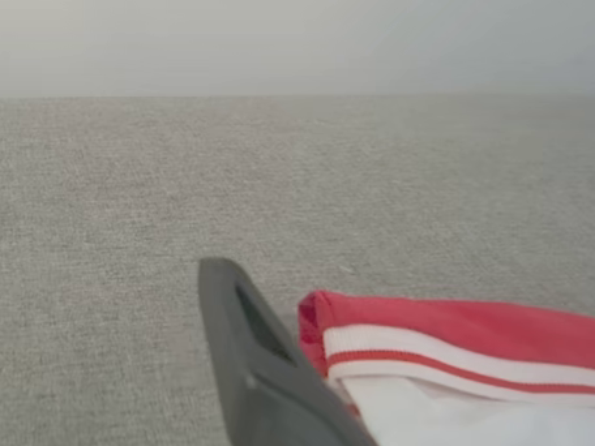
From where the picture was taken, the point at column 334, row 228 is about 11.2in away.
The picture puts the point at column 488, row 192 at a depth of 13.2in.
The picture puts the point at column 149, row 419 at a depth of 7.5in.
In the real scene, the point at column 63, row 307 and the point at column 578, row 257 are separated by 8.2in, point to point.
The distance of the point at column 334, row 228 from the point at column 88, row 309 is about 4.4in.
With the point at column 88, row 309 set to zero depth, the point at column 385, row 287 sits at 1.8in.
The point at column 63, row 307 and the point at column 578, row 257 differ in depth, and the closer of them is the point at column 63, row 307.
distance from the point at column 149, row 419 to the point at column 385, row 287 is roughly 4.3in
